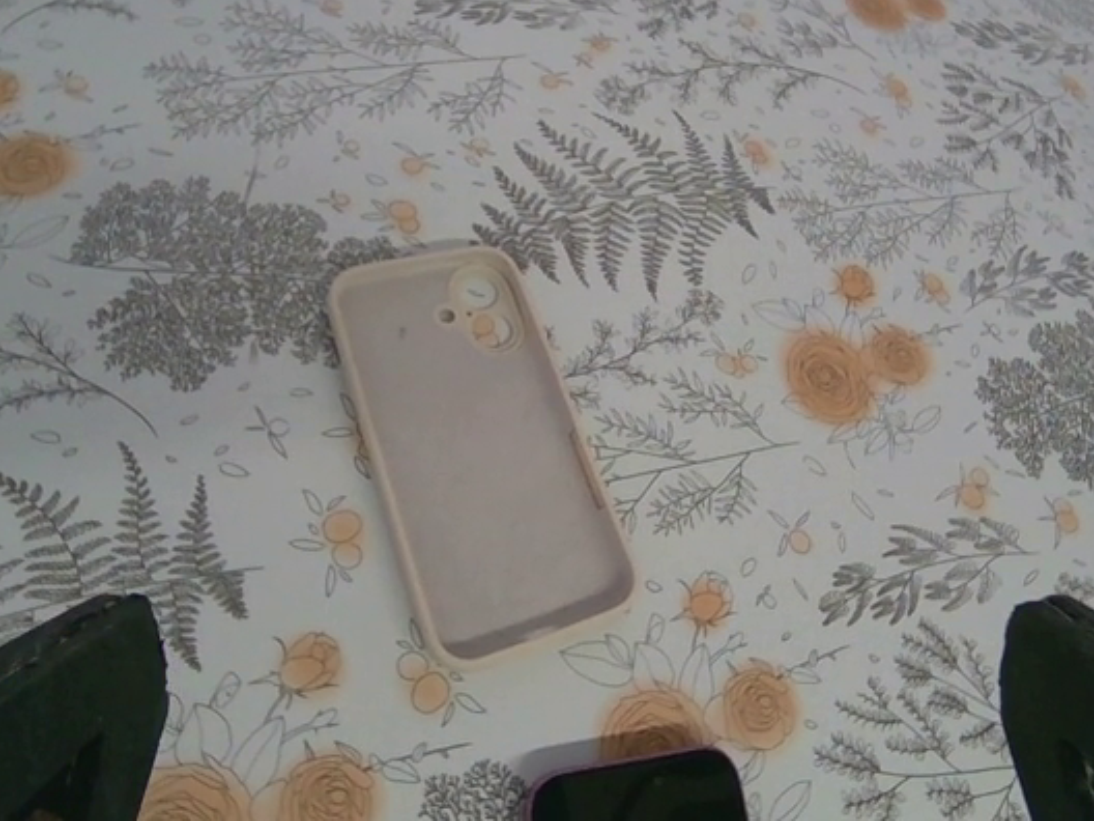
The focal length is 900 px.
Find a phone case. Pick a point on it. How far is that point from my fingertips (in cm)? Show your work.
Where the fingertips would meet: pixel (584, 645), depth ~ 9.5 cm
Phone case: pixel (494, 494), depth ~ 31.8 cm
Ahead = object depth - fingertip depth = 31.8 - 9.5 = 22.3 cm
Right of the fingertips ~ -2.8 cm
Down from the fingertips ~ 2.7 cm
Straight-line distance = sqrt(ahead**2 + right**2 + down**2) = sqrt(22.3**2 + (-2.8)**2 + 2.7**2) = 22.6 cm
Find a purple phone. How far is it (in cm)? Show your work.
Location: (682, 784)
Edges: (537, 784), (738, 784)
Apparent span = 738 - 537 = 201 px
Actual span ~ 6.5 cm
Distance from the camera = focal length * actual span / apparent span = 900 * 6.5 / 201 = 29.1 cm
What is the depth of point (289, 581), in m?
0.288
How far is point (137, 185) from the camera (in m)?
0.342
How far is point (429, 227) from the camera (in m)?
0.370
